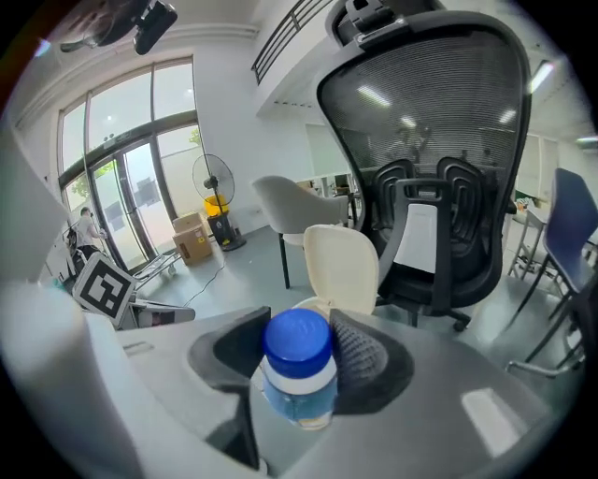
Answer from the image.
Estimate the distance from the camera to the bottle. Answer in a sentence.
I'd estimate 0.075m.
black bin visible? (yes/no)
No.
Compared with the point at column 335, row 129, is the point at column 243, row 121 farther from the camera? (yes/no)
Yes.
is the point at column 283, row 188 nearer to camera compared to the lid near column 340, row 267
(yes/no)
No.
